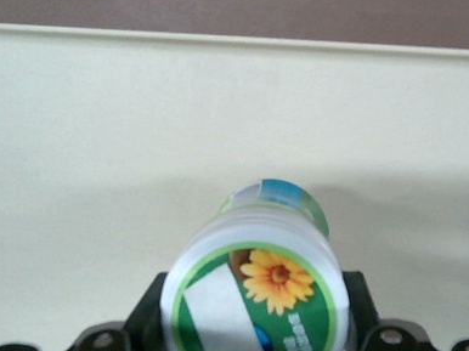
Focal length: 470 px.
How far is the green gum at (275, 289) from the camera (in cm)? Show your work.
Real span ≈ 5.0 cm
Opposite edges: (163, 323), (340, 271)
Apparent span = √((340 - 163)² + (323 - 271)²) = 184 px
Distance = focal length · real span / apparent span = 470 · 5.0 / 184 = 12.8 cm
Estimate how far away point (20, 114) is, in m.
0.29
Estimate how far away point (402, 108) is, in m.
0.28
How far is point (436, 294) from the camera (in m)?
0.29
